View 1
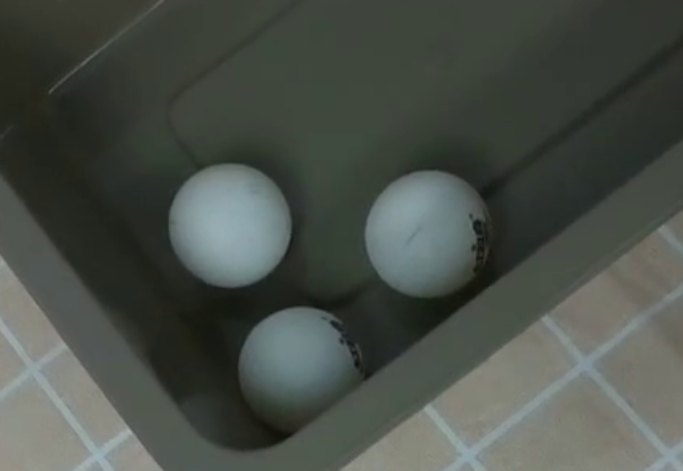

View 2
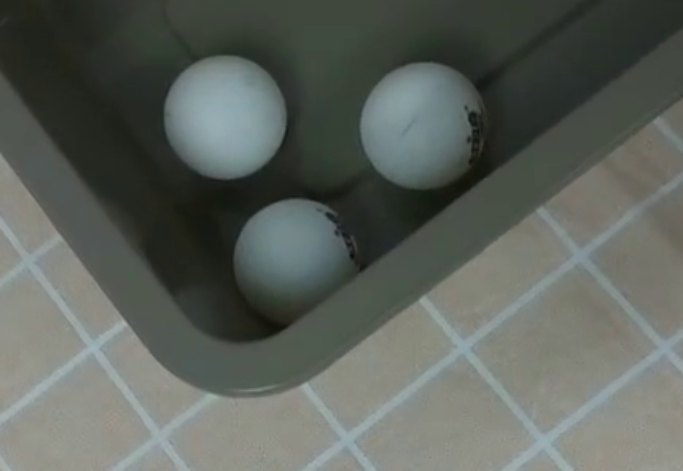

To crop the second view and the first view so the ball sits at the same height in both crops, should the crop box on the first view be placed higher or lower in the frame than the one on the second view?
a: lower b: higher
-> a
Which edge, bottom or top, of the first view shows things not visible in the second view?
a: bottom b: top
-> b
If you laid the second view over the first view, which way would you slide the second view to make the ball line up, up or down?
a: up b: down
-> b
